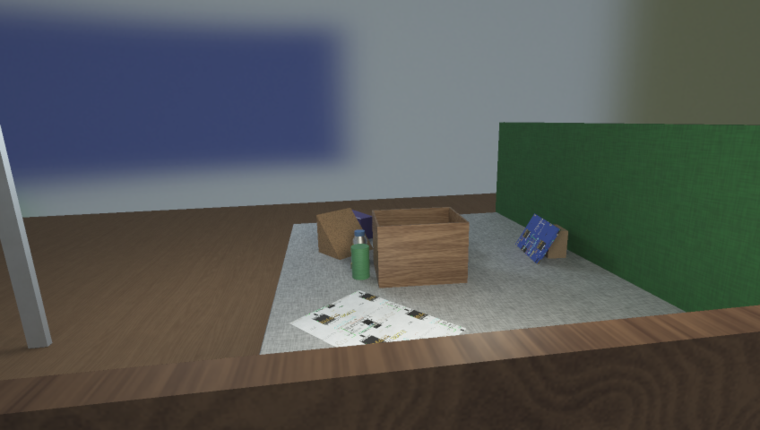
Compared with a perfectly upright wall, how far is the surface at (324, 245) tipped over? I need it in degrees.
0
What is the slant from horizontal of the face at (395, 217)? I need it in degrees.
90
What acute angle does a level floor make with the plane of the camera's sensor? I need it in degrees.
76
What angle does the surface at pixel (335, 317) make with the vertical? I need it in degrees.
90
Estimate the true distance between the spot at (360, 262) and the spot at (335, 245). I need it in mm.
211
